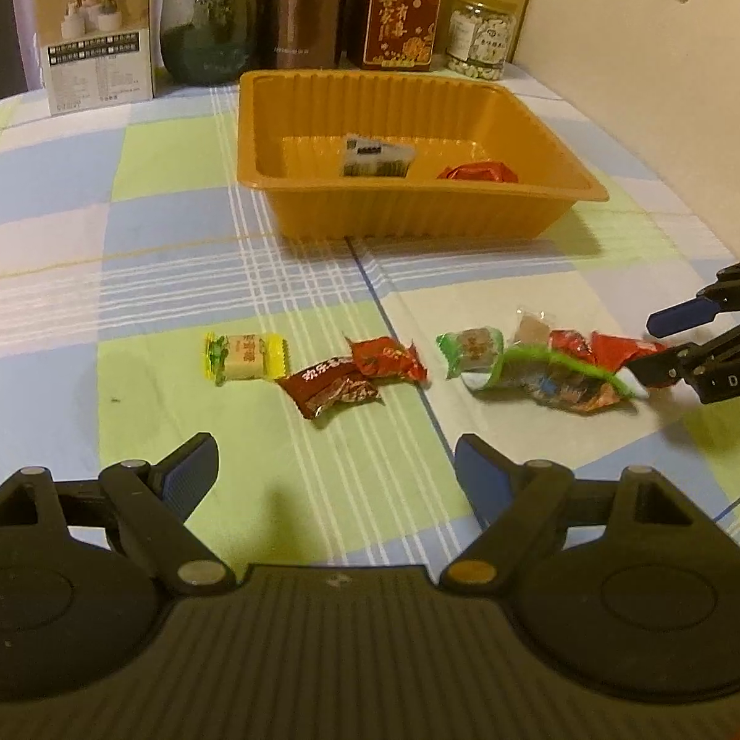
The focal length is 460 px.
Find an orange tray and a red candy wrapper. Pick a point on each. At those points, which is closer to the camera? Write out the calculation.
Orange tray: pixel (296, 117), depth ≈ 41.2 cm
Red candy wrapper: pixel (382, 357), depth ≈ 24.4 cm
Depths: 24.4 < 41.2
Answer: red candy wrapper
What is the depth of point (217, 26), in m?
0.44
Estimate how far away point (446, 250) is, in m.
0.33
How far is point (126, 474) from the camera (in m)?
0.09
